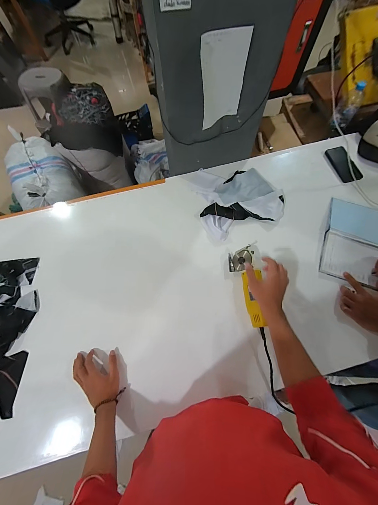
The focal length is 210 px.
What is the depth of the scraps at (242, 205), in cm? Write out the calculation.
Edges: (195, 191), (280, 191)
Physical size parallel to the image plane ≈ 32.3 cm
Size in pixels = 280 - 195 = 85 px
Depth = focal length · physical size / size in pixels = 210 · 32.3 / 85 = 79.8 cm
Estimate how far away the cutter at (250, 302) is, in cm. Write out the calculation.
Edges: (235, 251), (263, 332)
Physical size parallel to the image plane ≈ 26.2 cm
Size in pixels = √((263 - 235)² + (332 - 251)²) = 86 px
Depth = focal length · physical size / size in pixels = 210 · 26.2 / 86 = 64.0 cm
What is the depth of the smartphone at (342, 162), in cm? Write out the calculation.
Edges: (331, 148), (353, 181)
Physical size parallel to the image plane ≈ 16.0 cm
Size in pixels = √((353 - 331)² + (181 - 148)²) = 40 px
Depth = focal length · physical size / size in pixels = 210 · 16.0 / 40 = 84.0 cm
